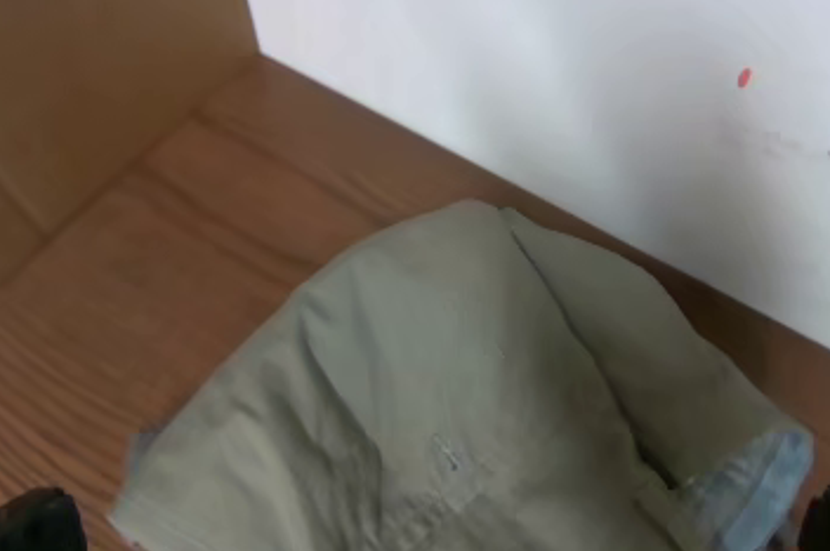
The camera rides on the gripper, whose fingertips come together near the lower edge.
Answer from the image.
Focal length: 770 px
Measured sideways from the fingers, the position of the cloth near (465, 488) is 0.9 cm to the right.
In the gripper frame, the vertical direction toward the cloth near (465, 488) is down.
